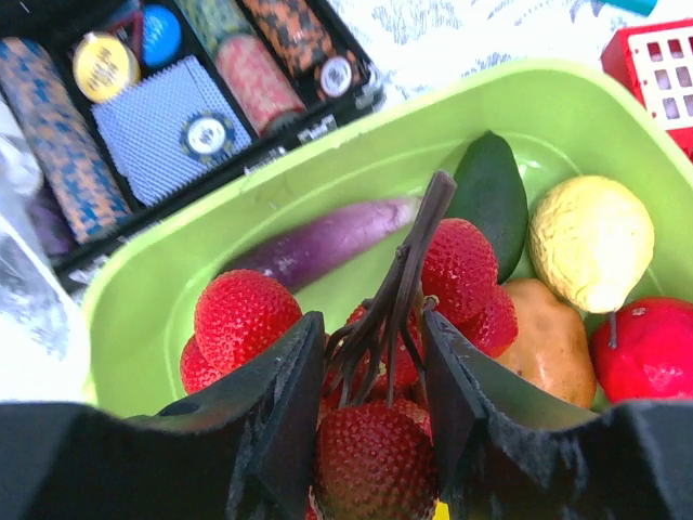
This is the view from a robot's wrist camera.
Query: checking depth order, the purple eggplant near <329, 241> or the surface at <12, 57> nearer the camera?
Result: The purple eggplant near <329, 241>
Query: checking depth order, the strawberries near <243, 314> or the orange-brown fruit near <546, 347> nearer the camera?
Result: The strawberries
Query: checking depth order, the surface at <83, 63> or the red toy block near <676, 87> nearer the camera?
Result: The red toy block near <676, 87>
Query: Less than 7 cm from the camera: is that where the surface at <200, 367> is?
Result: No
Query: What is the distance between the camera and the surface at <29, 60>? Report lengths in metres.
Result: 0.357 m
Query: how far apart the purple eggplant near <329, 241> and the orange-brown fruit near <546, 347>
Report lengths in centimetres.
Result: 14.6 cm
